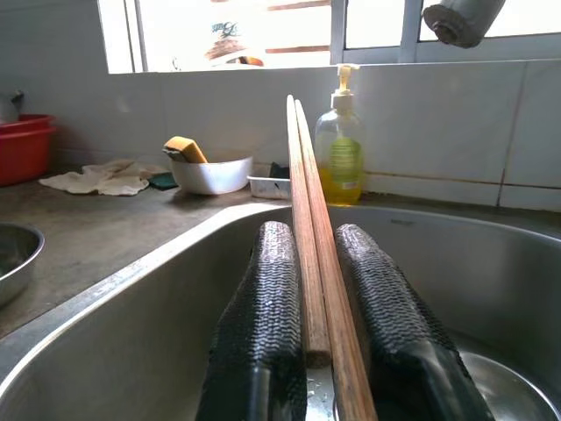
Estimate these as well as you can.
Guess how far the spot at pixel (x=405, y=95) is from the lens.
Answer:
Around 19.9 inches
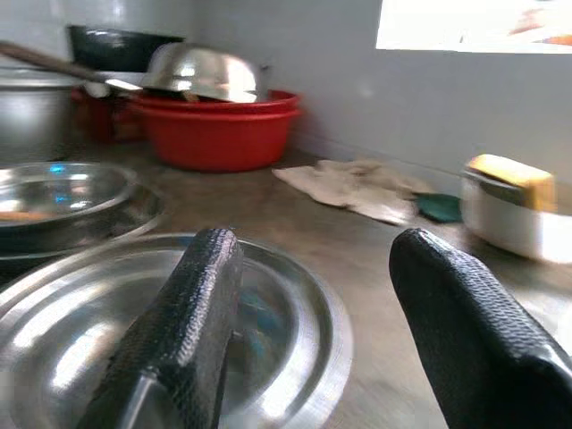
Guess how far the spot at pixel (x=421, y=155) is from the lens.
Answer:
Around 21.4 inches
